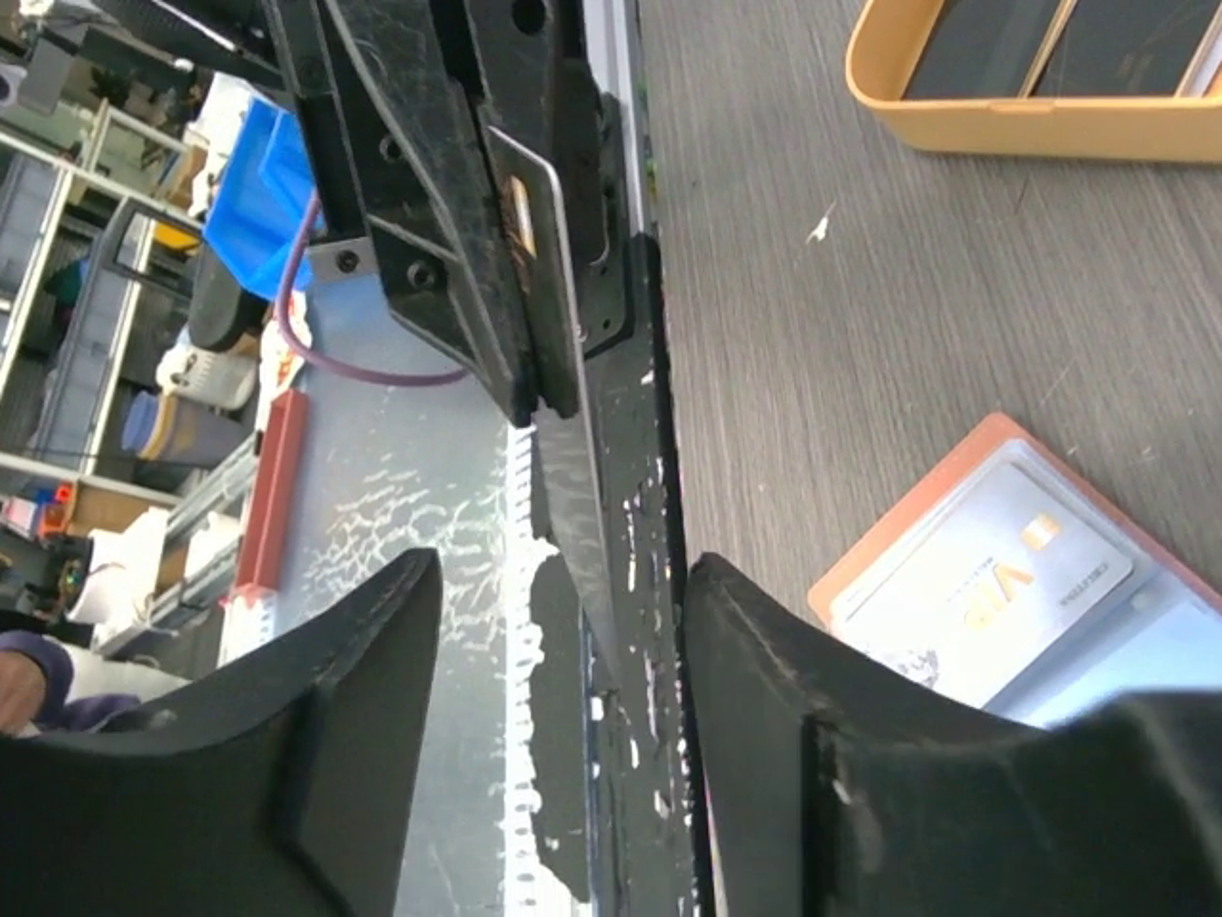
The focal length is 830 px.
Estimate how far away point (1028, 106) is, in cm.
28.7
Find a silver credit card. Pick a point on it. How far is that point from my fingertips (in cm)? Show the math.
Where the fingertips would meet: pixel (557, 569), depth ≈ 14.9 cm
Silver credit card: pixel (1014, 564), depth ≈ 27.4 cm
Ahead = object depth − fingertip depth = 27.4 − 14.9 = 12.5 cm
Right of the fingertips ≈ 15.0 cm
Down from the fingertips ≈ 1.4 cm
Distance = √(ahead² + right² + down²) = √(12.5² + 15.0² + 1.4²) = 19.6 cm
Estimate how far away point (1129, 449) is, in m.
0.271
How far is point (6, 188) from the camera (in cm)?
356.7
